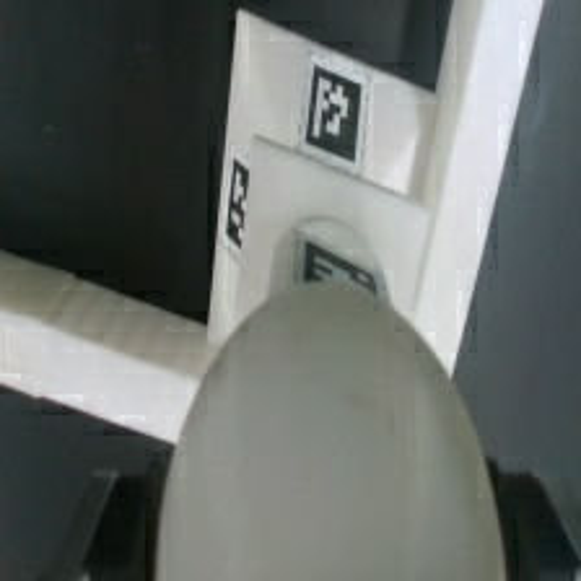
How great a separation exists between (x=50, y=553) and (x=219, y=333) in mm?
135

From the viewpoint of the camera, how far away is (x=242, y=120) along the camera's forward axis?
173 millimetres

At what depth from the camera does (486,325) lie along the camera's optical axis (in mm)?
204

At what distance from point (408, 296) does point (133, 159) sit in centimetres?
12.8

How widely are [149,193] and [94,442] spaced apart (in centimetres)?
8.7

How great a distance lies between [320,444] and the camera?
0.066m

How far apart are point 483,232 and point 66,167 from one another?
0.182 metres

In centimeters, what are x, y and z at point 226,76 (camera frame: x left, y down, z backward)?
(3.0, -5.1, -17.9)

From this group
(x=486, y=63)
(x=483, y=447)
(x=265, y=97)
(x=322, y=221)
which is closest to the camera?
(x=322, y=221)

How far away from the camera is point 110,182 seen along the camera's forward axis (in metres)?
0.189

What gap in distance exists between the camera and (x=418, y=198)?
179 millimetres

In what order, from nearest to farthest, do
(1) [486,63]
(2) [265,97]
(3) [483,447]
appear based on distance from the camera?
1. (1) [486,63]
2. (2) [265,97]
3. (3) [483,447]

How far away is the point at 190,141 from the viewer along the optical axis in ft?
0.608

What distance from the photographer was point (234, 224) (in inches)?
6.97

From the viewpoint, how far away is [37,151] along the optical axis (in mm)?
186

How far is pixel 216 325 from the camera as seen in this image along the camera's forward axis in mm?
192

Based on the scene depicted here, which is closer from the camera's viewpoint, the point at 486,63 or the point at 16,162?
the point at 486,63

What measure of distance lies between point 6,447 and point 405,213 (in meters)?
0.220

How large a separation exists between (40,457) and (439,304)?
0.210m

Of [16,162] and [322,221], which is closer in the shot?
[322,221]

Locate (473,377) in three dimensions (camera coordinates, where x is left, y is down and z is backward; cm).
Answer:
(-9.2, 2.6, -21.1)

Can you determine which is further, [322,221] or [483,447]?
[483,447]

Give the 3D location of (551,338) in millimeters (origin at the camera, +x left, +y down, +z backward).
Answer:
(-129, 15, -206)
